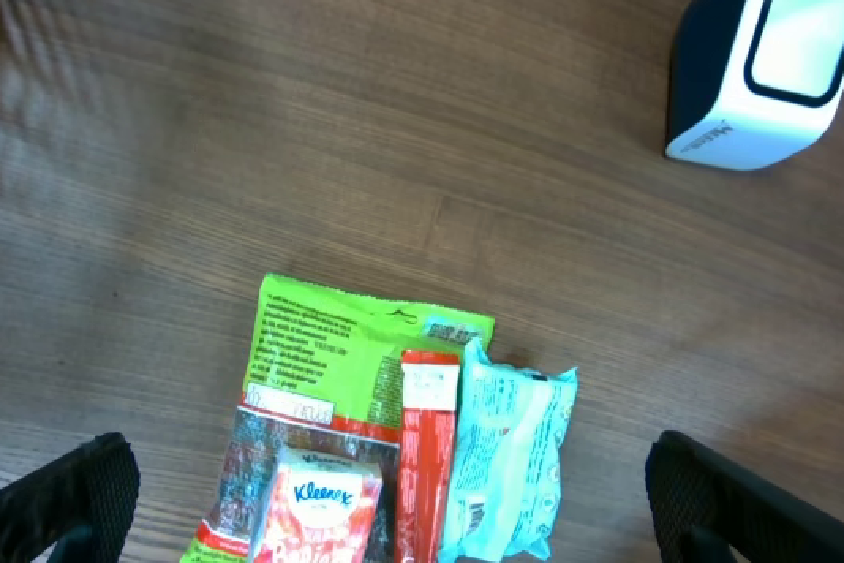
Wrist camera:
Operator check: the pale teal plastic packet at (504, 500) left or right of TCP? right
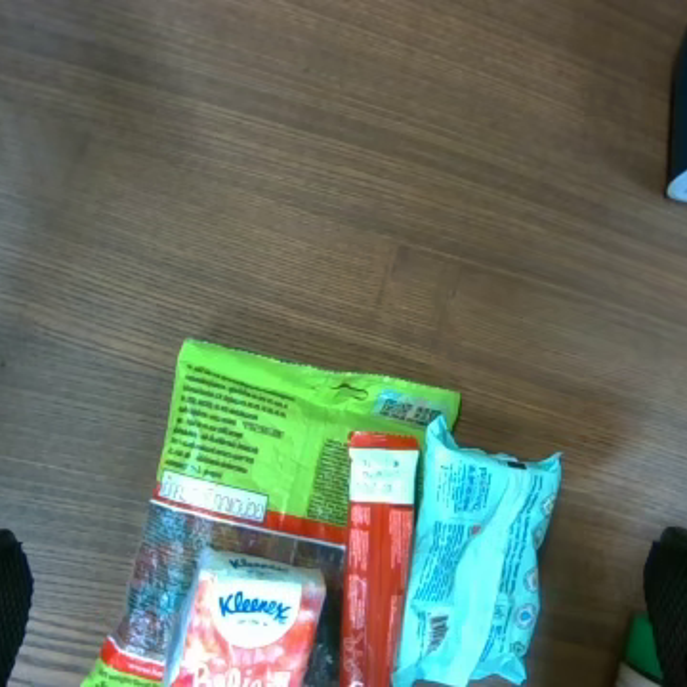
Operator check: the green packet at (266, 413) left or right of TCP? left
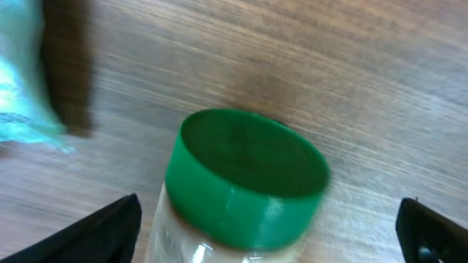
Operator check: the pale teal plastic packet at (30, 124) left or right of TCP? left
